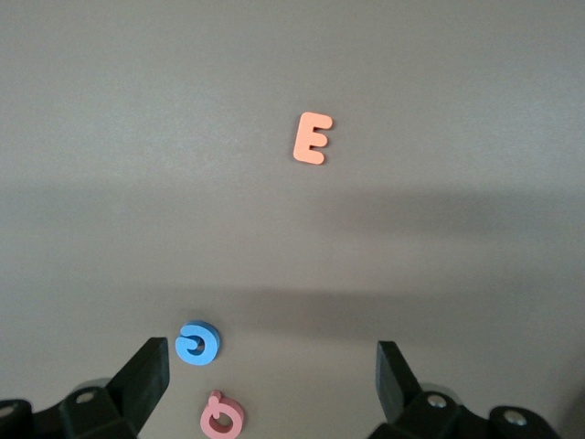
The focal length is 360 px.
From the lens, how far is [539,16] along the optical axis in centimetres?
21.8

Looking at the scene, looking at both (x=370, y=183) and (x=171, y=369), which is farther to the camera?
(x=171, y=369)

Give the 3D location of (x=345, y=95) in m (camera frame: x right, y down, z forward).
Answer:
(0.033, -0.084, 0.233)

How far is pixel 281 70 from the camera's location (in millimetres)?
233

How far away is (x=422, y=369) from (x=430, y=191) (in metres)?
0.129

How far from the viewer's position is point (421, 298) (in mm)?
249

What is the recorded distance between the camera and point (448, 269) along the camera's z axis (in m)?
0.245

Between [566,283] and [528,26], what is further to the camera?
[566,283]

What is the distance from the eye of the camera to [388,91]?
23.1 cm

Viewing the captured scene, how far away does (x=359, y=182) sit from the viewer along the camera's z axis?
0.241 meters

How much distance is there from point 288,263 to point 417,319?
100 mm

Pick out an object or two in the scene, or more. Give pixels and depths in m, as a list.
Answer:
- blue letter (196, 342): 0.260 m

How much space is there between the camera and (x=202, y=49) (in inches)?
9.25

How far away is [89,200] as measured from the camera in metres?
0.256

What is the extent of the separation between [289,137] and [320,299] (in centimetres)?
11.6

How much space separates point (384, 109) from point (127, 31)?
0.180 m

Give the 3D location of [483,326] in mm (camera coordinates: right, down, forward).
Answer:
(133, 73, 249)

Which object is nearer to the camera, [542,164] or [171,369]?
[542,164]
